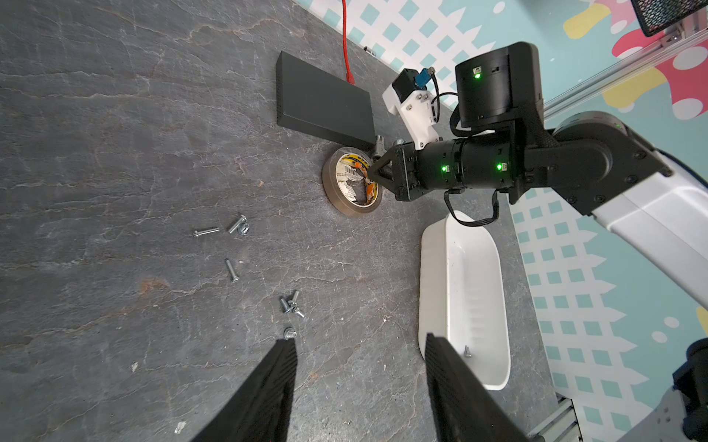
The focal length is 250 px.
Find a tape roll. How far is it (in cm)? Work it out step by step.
Location: (340, 174)
Opposite edges: (339, 149), (362, 215)
Size in the image = √((362 − 339)² + (215 − 149)²) = 70 px
Actual size ≈ 9.6 cm
Distance from the camera = focal length × actual size / size in the image = 250 × 9.6 / 70 = 34.3 cm
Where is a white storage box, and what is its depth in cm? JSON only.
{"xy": [463, 309], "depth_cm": 45.6}
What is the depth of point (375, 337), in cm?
33.1
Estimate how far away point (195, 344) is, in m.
0.22
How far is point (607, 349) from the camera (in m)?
0.58
